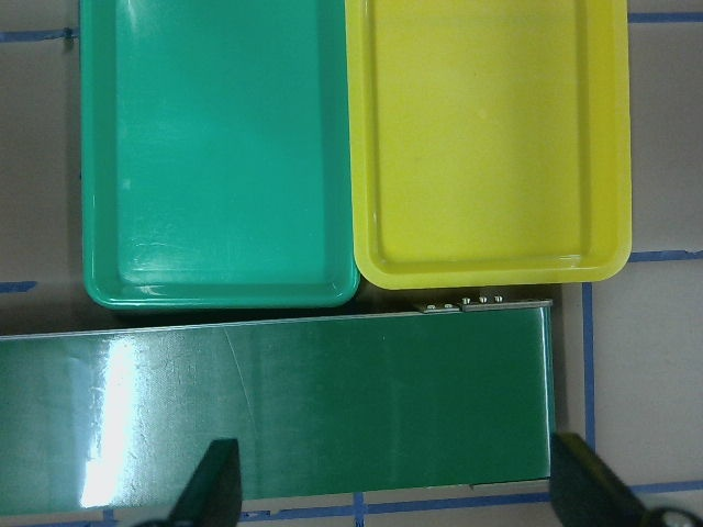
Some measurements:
gap between jaw tips and the green tray seen at <218, 200> in m? Tell me briefly.
Answer:
It's 0.383 metres.
In gripper-forward terms, how far away is the yellow tray seen at <489, 104> from the tips in m? Tell me briefly.
Answer:
Looks like 0.361 metres.
From the wrist camera, does the yellow tray seen at <489, 104> show up left or right of the gripper? Tell me briefly.
Answer:
I'm going with right.
Using the camera on my hand, how far up or down is the yellow tray seen at <489, 104> from where I point in m? Tell me briefly.
Answer:
Just 0.183 metres up.
